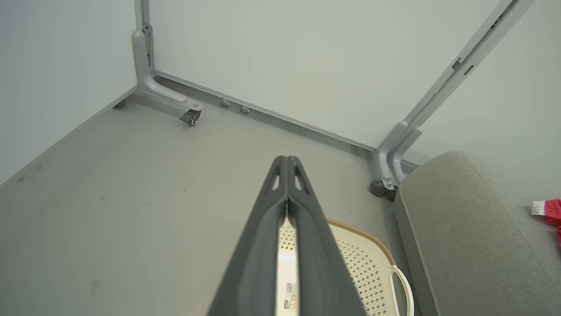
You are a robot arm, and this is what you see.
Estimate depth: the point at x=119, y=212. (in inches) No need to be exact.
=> Maybe 19 in.
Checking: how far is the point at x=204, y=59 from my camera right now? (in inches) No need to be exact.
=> Roughly 29 in.
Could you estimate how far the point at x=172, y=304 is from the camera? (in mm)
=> Estimated at 410 mm.
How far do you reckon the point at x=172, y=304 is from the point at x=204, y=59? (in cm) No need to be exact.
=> It comes to 70 cm.
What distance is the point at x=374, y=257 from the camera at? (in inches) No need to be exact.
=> I'd say 19 in.
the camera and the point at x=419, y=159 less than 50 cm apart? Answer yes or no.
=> No
